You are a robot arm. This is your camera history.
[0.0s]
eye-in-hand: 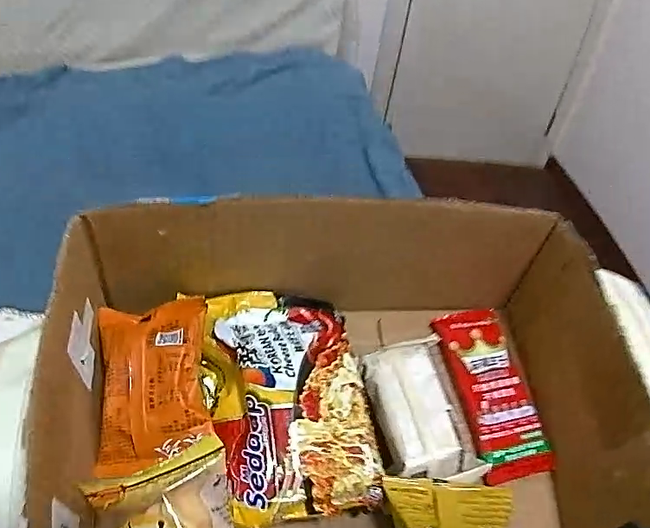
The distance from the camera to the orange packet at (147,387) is 30 cm.
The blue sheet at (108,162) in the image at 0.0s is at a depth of 105 cm.
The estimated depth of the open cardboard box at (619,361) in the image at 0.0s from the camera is 30 cm.
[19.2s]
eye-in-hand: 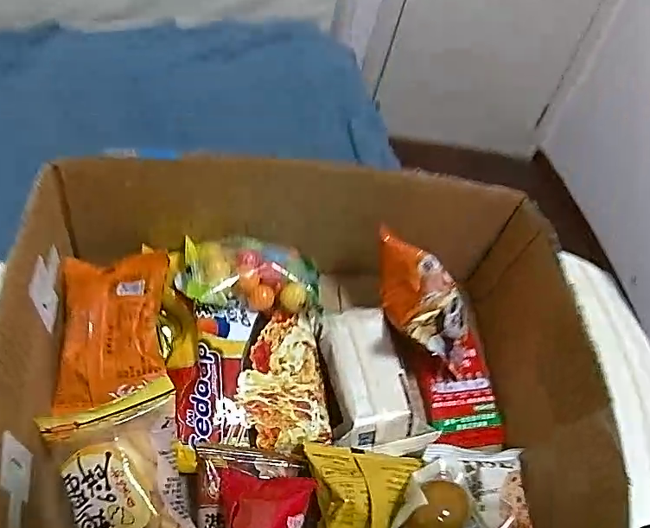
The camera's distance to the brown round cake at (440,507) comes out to 27 cm.
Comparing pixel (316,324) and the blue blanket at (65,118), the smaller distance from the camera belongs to pixel (316,324).
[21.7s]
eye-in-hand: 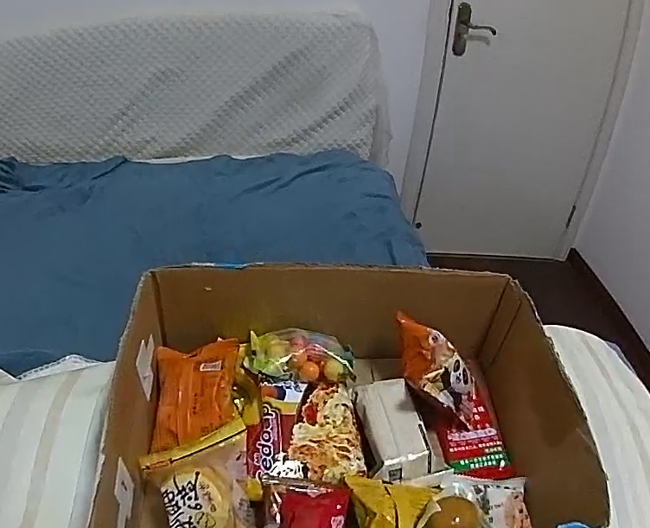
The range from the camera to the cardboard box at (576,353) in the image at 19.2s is 32 cm.
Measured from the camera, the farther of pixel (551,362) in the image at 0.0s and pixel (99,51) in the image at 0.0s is pixel (99,51) in the image at 0.0s.
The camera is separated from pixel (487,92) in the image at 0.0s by 197 cm.
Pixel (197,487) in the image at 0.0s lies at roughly 24 cm from the camera.
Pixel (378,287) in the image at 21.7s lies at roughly 47 cm from the camera.
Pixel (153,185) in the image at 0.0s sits 101 cm from the camera.
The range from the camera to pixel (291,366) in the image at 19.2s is 33 cm.
